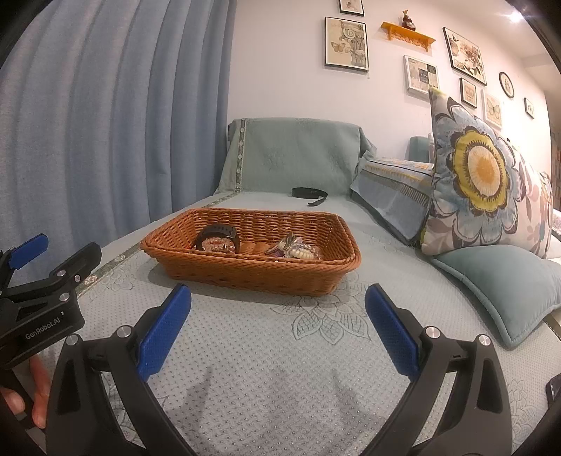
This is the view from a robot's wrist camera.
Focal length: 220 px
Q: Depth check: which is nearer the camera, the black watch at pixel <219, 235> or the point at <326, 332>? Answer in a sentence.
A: I'd say the point at <326, 332>.
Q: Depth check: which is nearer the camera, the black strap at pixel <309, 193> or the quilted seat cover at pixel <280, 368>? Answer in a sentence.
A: I'd say the quilted seat cover.
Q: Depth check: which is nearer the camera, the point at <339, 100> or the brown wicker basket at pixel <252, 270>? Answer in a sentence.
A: I'd say the brown wicker basket at pixel <252, 270>.
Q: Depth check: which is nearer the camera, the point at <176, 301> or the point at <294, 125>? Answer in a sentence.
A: I'd say the point at <176, 301>.
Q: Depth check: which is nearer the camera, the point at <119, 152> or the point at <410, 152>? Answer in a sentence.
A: I'd say the point at <119, 152>.
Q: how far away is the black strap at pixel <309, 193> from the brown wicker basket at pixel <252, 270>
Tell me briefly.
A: Estimated: 87.7 centimetres.
